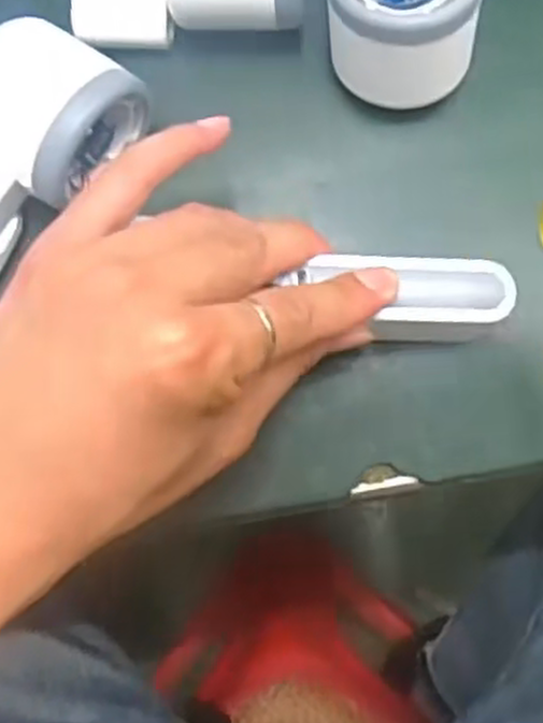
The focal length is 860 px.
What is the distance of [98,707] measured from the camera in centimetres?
51.9

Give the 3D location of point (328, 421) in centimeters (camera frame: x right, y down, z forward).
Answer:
(2.2, 2.2, 33.3)

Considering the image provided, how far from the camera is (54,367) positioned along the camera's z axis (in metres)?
0.248

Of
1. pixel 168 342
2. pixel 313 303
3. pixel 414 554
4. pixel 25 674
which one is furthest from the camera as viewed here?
pixel 414 554

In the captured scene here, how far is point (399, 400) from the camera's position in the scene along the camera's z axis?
13.26 inches

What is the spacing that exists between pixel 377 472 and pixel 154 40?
20.0 centimetres

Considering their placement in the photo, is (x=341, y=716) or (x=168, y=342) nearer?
(x=168, y=342)

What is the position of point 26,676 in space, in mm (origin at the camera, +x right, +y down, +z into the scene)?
(-137, 175, 524)

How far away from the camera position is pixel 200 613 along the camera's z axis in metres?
0.934

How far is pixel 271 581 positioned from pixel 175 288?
773 mm

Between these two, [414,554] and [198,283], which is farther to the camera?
[414,554]

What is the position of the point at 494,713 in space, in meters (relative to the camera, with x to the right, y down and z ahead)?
(0.128, 0.198, 0.511)

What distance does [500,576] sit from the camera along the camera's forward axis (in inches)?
24.73

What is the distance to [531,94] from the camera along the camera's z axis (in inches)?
14.07

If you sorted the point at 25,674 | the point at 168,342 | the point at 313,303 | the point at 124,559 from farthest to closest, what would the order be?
the point at 124,559
the point at 25,674
the point at 313,303
the point at 168,342

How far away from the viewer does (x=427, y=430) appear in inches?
13.25

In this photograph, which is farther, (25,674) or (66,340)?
(25,674)

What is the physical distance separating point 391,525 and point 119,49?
774mm

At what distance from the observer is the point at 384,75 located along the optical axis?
13.37 inches

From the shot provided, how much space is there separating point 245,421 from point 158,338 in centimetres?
5.5

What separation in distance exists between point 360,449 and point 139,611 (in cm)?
66.3

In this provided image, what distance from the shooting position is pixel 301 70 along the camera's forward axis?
359 millimetres

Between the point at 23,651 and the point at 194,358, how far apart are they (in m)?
0.369
